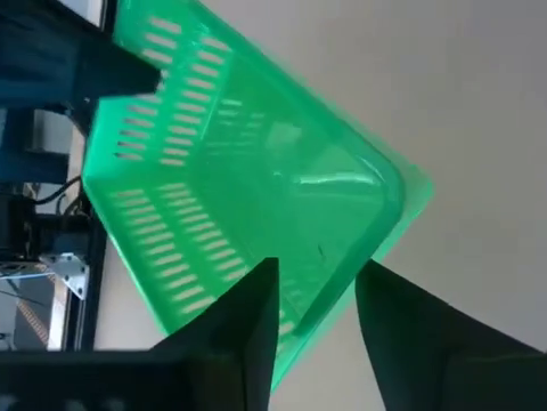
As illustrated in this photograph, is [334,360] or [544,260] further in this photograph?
[334,360]

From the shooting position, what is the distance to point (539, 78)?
0.715 ft

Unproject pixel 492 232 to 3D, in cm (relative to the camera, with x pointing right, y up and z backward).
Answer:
(13.7, -1.7, -22.5)

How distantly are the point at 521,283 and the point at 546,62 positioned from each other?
134mm

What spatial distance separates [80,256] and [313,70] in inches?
16.61

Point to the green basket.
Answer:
(247, 216)

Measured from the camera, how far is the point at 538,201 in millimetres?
210

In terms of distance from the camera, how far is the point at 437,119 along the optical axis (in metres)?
0.262

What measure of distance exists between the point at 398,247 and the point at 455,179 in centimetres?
6.2

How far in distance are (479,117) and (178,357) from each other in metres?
0.263

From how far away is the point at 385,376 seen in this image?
8.2cm

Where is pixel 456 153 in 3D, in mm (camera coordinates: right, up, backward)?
(125, 36, -248)

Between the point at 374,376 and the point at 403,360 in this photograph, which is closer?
the point at 403,360

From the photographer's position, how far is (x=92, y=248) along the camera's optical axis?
1.821 feet

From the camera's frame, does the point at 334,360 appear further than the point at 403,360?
Yes

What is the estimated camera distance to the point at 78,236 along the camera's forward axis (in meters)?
0.527

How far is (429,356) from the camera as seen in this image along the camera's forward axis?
0.203 ft

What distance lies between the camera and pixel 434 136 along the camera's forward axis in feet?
0.858
